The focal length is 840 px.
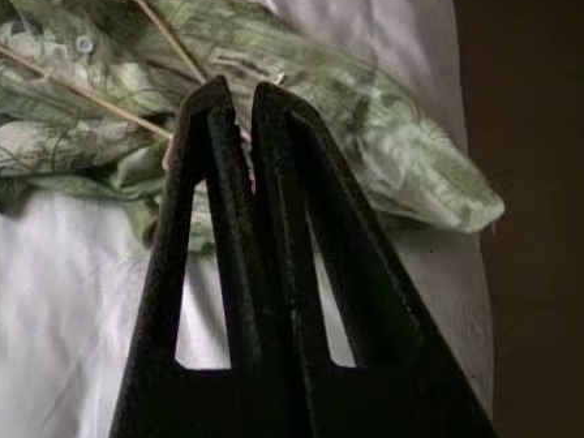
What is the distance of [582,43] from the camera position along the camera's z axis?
5.055ft

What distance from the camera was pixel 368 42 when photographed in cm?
66.0

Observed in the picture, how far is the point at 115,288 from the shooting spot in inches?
20.75

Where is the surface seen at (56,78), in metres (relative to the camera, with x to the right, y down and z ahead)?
(-0.162, -0.096, 0.554)

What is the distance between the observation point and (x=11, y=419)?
48.8cm

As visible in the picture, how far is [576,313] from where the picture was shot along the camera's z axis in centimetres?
127.6

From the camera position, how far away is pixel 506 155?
1.398 meters

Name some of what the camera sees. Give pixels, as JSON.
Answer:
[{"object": "hanger", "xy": [95, 97]}]

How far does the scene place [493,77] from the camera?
1473 mm

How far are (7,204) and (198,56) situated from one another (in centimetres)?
17.7

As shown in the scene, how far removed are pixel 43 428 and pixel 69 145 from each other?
17.6 cm

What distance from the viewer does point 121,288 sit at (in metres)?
0.527

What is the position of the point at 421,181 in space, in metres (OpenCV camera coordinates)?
(0.087, -0.027, 0.595)

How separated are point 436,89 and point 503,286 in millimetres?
671
